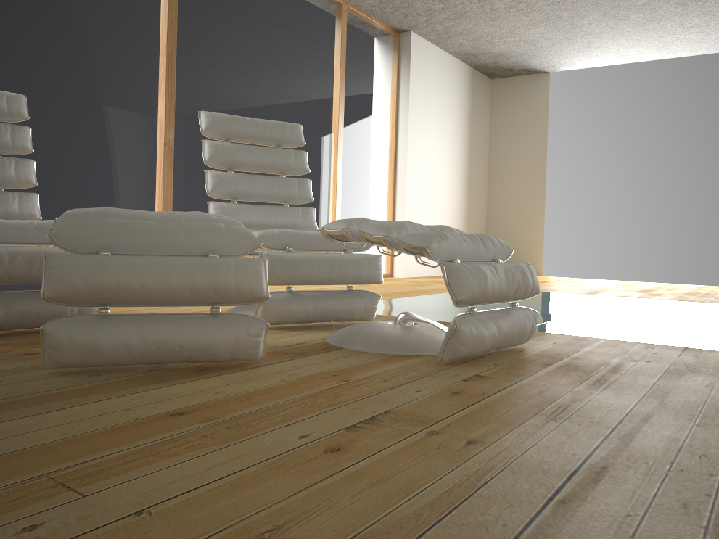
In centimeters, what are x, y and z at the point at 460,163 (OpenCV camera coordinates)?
(117, -122, 740)

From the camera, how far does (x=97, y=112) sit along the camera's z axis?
364 centimetres

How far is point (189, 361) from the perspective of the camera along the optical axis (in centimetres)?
171

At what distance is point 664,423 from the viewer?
52.9 inches

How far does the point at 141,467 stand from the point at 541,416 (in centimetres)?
81

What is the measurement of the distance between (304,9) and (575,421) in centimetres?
458

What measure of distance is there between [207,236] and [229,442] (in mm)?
813

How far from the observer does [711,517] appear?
88cm

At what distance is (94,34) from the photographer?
141 inches

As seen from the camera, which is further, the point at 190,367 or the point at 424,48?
the point at 424,48

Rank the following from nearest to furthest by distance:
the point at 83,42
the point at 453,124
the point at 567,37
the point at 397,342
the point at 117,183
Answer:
the point at 397,342 < the point at 83,42 < the point at 117,183 < the point at 567,37 < the point at 453,124

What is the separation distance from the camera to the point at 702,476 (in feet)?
3.39

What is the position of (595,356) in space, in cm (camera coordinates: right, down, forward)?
(78, 29, 214)

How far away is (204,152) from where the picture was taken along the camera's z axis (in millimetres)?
3058

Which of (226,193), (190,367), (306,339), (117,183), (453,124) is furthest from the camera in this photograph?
(453,124)

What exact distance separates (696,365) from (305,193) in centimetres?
193

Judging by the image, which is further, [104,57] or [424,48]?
[424,48]

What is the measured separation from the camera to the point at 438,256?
6.42ft

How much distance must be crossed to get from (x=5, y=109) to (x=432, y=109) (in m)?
4.71

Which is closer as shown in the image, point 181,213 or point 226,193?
point 181,213

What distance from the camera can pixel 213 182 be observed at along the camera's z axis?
3.01 m

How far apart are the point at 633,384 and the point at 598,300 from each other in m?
2.83

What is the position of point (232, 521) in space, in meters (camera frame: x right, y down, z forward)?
(-0.16, 0.32, 0.82)
